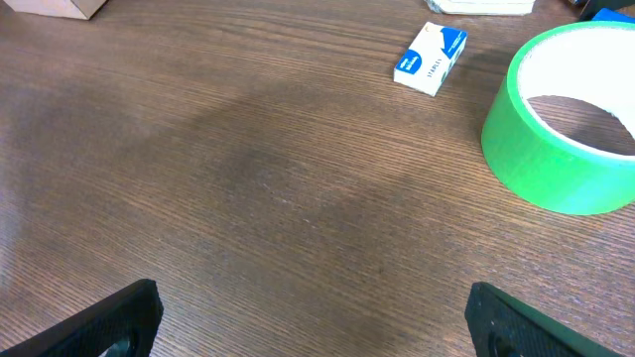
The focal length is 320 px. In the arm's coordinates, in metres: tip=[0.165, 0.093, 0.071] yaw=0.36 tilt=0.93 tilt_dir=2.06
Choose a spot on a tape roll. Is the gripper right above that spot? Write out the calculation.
Tape roll: pixel (571, 178)
Going straight down, the gripper lands at: (343, 319)
Offset right in the image: about 0.114 m
Offset up in the image: about 0.058 m
Image right, in the arm's axes = (cos(yaw), sin(yaw)) = (cos(0.36), sin(0.36)) = (0.936, 0.352)
Image up, in the arm's axes = (-sin(yaw), cos(yaw)) = (-0.352, 0.936)
Move = offset right * image right + offset up * image up = 0.114 * (0.936, 0.352) + 0.058 * (-0.352, 0.936) = (0.086, 0.094) m
Goal = tip + move = (0.165, 0.093) + (0.086, 0.094) = (0.251, 0.187) m
Length of the move = sqrt(0.086^2 + 0.094^2) = 0.127 m
Lined up (within 0.02 m)? 0.127 >= 0.02, so no
